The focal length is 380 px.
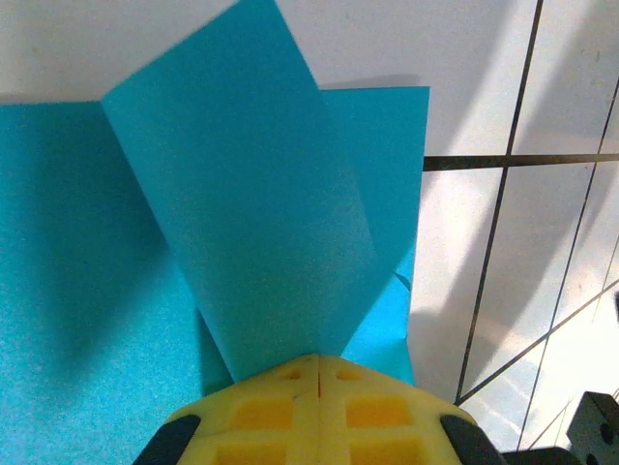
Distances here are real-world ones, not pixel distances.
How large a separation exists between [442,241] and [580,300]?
19.3 centimetres

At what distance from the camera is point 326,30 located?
7.0 centimetres

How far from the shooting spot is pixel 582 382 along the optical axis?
0.328m

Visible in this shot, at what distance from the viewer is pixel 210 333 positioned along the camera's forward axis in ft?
0.239

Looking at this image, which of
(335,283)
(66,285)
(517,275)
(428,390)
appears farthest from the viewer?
(517,275)

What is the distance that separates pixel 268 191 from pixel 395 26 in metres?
0.046

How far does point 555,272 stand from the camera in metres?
0.199

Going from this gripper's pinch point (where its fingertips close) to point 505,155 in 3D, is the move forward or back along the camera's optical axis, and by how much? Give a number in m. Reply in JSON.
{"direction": "forward", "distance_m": 0.034}

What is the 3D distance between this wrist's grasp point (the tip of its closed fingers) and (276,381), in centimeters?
2.0

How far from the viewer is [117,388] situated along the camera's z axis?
0.064m

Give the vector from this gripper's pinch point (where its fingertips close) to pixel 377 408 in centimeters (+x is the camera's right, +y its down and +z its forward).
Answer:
(1.2, -0.1, -2.2)

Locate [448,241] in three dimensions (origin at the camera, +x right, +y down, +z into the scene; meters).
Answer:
(0.044, 0.002, 0.119)

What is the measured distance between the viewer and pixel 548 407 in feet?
0.892

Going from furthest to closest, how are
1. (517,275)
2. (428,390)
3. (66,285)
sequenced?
(517,275), (428,390), (66,285)

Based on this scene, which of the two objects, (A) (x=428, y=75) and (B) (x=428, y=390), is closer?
(A) (x=428, y=75)

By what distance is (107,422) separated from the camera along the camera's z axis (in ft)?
0.210

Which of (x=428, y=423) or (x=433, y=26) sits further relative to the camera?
(x=433, y=26)

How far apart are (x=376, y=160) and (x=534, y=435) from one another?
279mm

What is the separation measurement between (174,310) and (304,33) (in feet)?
0.176

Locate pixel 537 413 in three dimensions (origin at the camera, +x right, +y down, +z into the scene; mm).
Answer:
(154, 119, 253)

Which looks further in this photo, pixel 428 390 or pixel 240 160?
pixel 428 390

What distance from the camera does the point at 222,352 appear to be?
2.91 inches

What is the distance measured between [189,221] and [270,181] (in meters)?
0.017

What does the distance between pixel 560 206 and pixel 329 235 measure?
0.480ft

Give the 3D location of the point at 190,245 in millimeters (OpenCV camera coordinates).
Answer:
(-20, 2, 64)

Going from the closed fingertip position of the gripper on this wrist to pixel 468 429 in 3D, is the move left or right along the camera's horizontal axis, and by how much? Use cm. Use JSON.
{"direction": "right", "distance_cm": 2.4}

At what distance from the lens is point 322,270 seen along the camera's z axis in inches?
3.33
